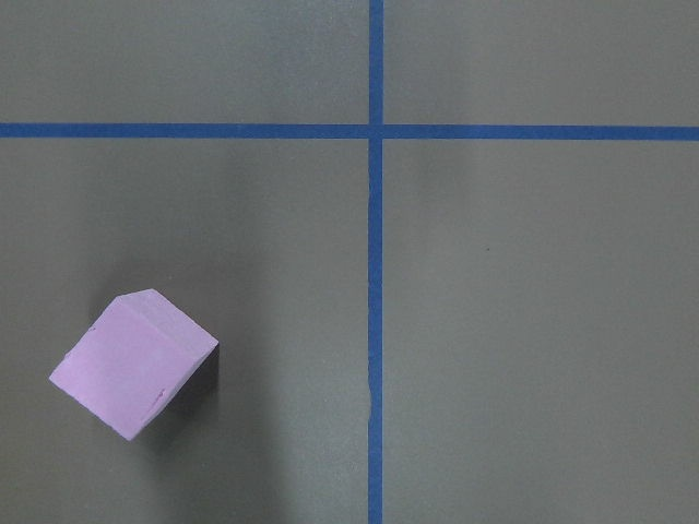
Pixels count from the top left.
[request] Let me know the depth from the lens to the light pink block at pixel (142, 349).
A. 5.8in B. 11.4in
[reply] B.
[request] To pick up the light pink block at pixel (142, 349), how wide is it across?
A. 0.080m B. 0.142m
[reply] A.
